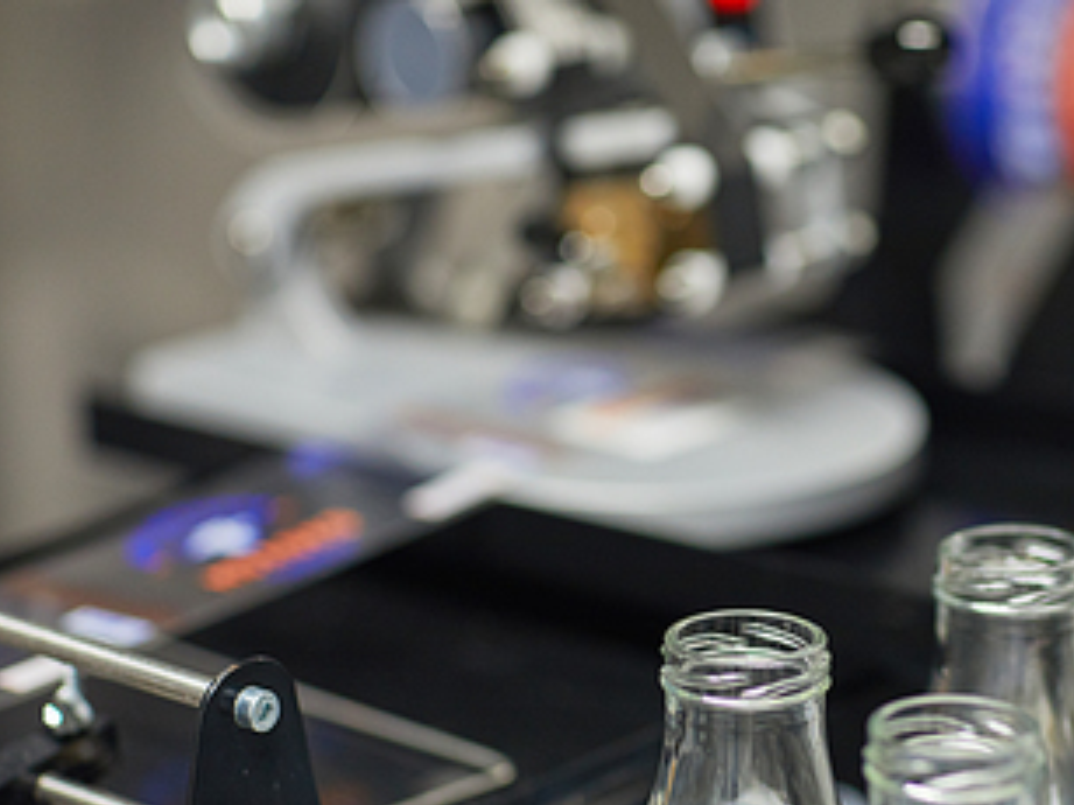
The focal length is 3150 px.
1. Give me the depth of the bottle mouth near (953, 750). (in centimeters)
Approx. 78.6 cm.
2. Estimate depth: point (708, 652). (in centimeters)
Approx. 85.7 cm.
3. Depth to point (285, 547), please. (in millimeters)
Approx. 1323 mm.
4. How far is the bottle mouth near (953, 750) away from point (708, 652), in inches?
Approx. 3.9 in.
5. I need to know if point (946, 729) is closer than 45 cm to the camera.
Nope.
